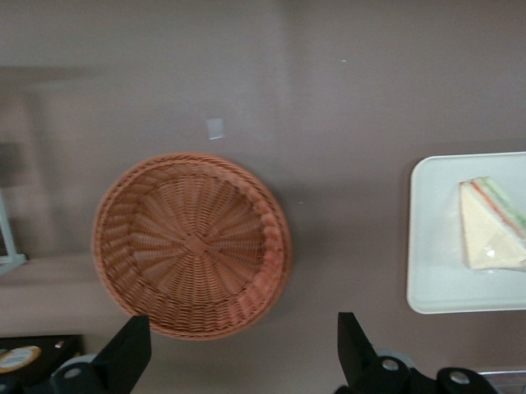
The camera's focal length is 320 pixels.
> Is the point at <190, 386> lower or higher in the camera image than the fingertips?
In the camera image, the point at <190, 386> appears lower than the fingertips.
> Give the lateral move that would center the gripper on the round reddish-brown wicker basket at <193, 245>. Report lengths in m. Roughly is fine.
0.10 m left, more or less.
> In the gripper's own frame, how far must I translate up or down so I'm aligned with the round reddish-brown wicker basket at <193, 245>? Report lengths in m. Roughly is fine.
Move the gripper 0.08 m down.
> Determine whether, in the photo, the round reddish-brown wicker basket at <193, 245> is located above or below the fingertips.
In the photo, the round reddish-brown wicker basket at <193, 245> is above the fingertips.
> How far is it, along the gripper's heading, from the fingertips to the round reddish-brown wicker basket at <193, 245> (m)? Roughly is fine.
That'd be 0.35 m.
